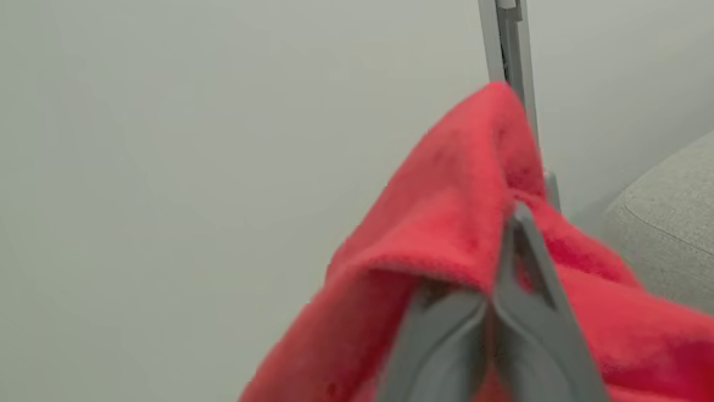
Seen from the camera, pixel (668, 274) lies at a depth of 19 in.
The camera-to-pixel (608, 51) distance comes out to 33 in.
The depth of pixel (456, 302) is 3 in.
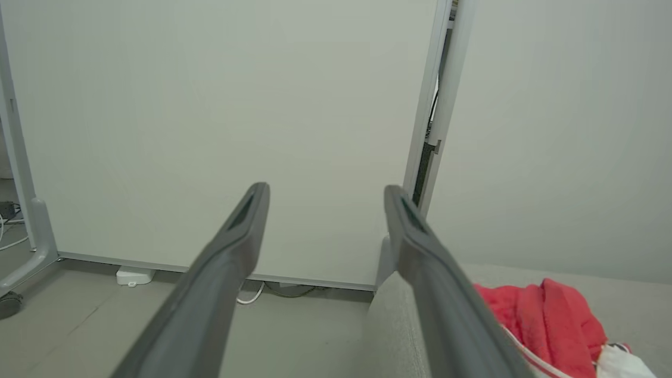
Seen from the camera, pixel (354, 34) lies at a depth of 24 in.
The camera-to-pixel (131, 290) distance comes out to 32 in.
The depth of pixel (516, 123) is 26 in.
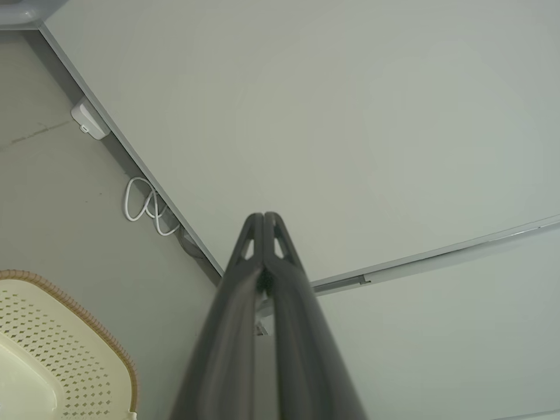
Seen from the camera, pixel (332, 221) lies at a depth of 33 in.
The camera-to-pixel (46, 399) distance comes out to 17 in.
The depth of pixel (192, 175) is 30 in.
